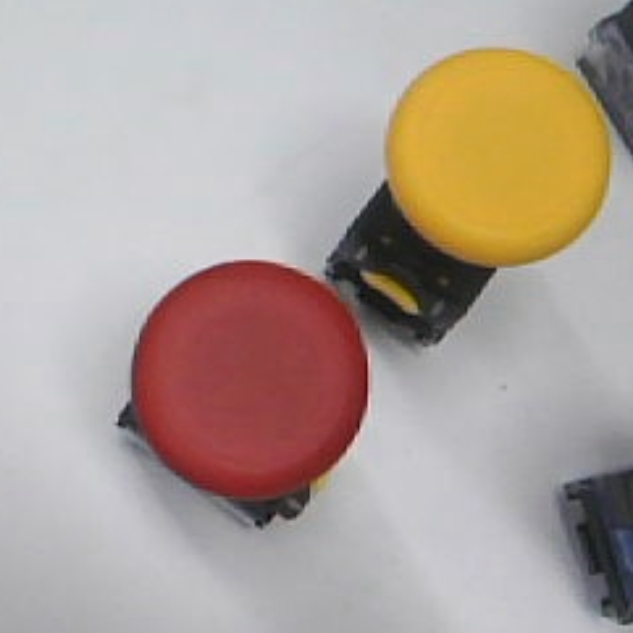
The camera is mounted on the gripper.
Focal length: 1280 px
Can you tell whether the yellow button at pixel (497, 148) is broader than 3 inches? no
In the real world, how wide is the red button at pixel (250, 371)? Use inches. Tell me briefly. I'd put it at 1.5 inches.
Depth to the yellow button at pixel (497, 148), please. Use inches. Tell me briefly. I'd say 8.5 inches.
